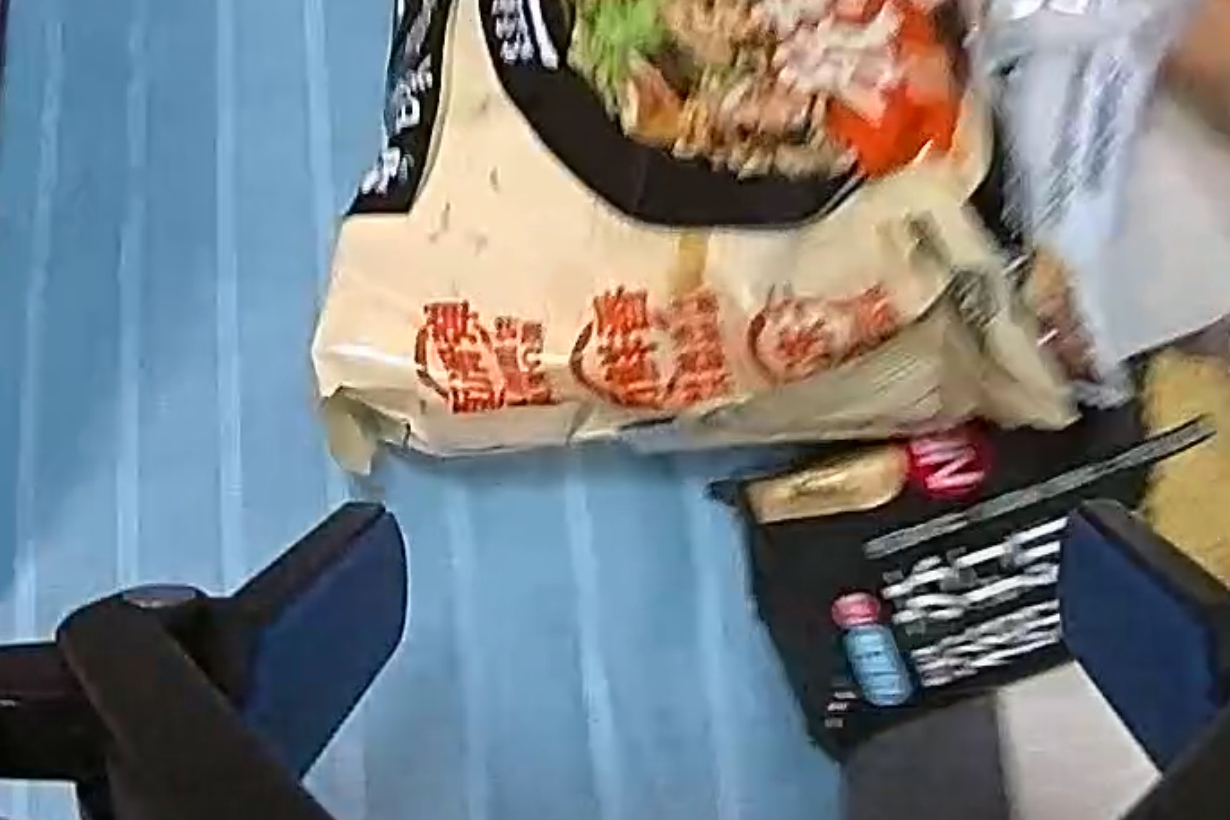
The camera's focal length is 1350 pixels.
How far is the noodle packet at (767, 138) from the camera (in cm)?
26.2
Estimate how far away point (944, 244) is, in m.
0.247
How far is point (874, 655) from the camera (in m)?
0.237
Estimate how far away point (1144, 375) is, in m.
0.270
